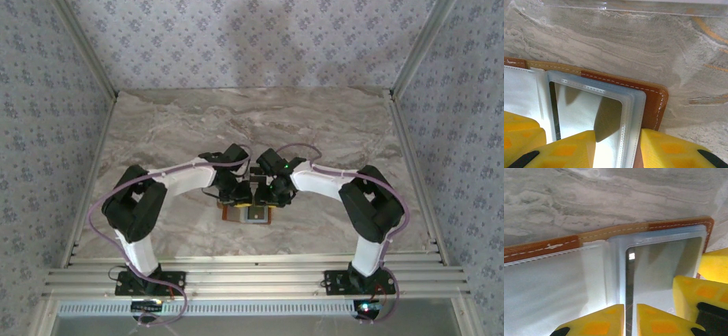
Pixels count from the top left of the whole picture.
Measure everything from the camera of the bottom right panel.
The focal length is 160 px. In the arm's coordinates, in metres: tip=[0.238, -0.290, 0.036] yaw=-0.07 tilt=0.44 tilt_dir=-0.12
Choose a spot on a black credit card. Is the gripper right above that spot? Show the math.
Black credit card: at (629, 289)
Going straight down, the gripper lands at: (623, 300)
Offset right in the image ~ 0.005 m
Offset up in the image ~ 0.007 m
Image right, in the arm's axes = (cos(yaw), sin(yaw)) = (cos(-0.07), sin(-0.07)) = (0.998, -0.070)
Image up, in the arm's axes = (-sin(yaw), cos(yaw)) = (0.070, 0.998)
Move = offset right * image right + offset up * image up = 0.005 * (0.998, -0.070) + 0.007 * (0.070, 0.998) = (0.005, 0.007) m
Goal = tip + move = (0.238, -0.290) + (0.005, 0.007) = (0.243, -0.283) m
Distance to move = sqrt(0.005**2 + 0.007**2) = 0.009 m
Lined up (within 0.02 m)? 0.009 < 0.02, so yes
